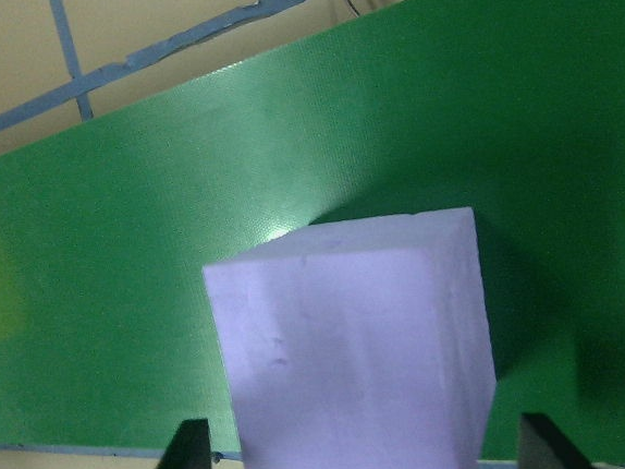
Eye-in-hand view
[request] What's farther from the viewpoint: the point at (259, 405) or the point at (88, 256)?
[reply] point at (88, 256)
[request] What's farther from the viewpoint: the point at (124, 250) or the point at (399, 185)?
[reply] point at (124, 250)
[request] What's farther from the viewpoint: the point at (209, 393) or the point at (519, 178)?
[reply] point at (209, 393)
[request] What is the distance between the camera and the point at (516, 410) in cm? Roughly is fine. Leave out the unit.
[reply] 16
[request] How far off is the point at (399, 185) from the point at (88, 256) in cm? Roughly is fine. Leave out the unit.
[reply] 14
